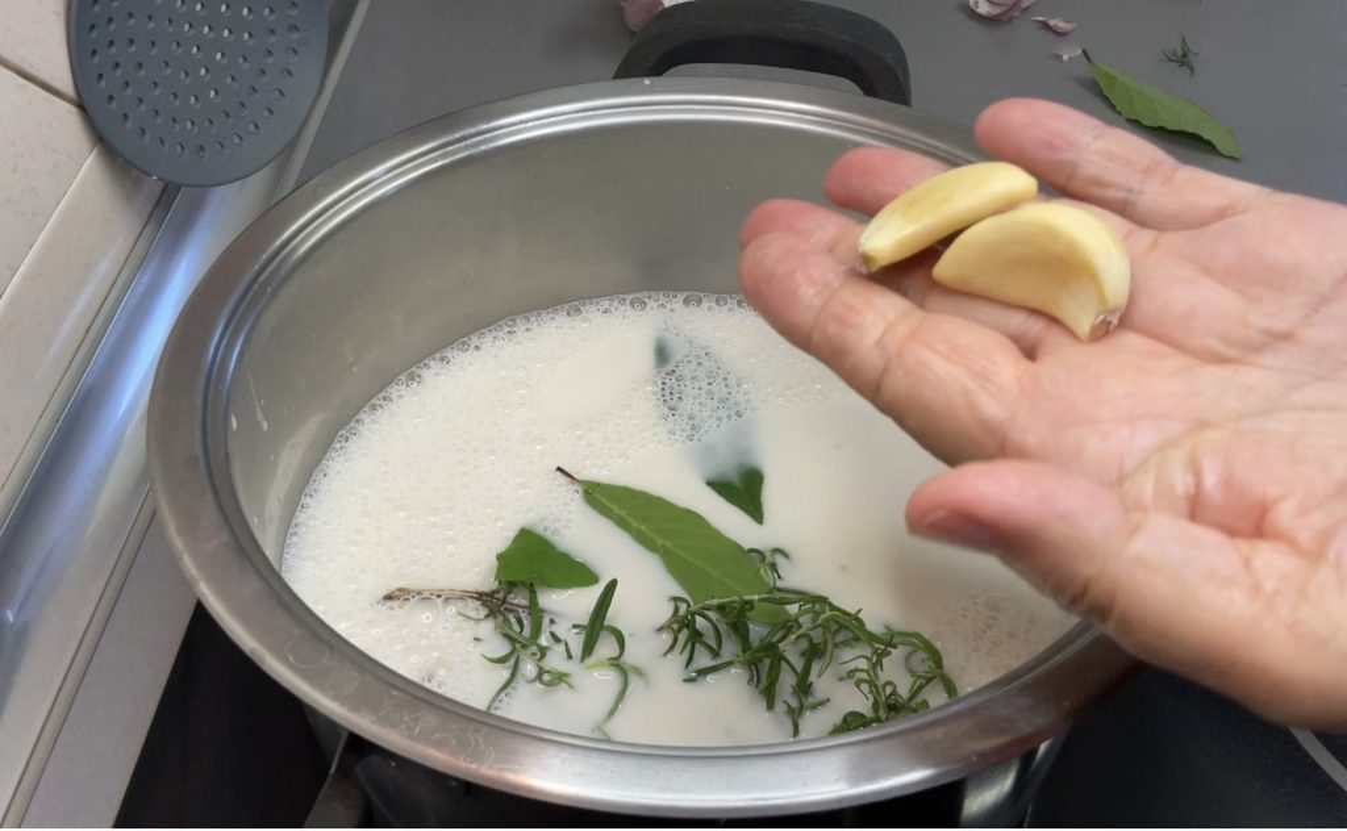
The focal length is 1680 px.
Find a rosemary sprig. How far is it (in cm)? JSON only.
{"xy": [803, 652], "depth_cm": 39.4}
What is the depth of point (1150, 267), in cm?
39.9
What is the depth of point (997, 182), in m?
0.382
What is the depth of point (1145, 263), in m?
0.400
